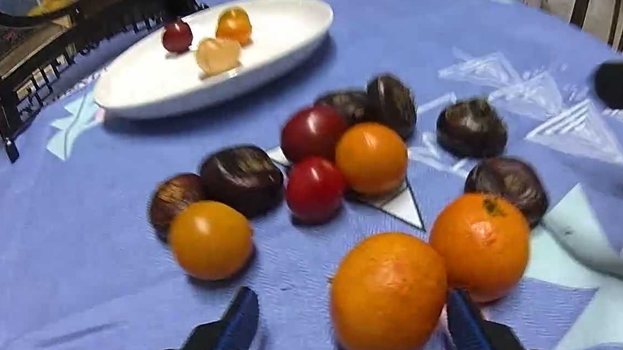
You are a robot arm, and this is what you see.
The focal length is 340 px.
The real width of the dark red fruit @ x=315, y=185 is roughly 27 mm.
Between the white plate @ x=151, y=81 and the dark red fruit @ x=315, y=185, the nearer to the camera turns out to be the dark red fruit.
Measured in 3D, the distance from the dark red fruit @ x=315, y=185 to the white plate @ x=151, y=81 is 274 mm.
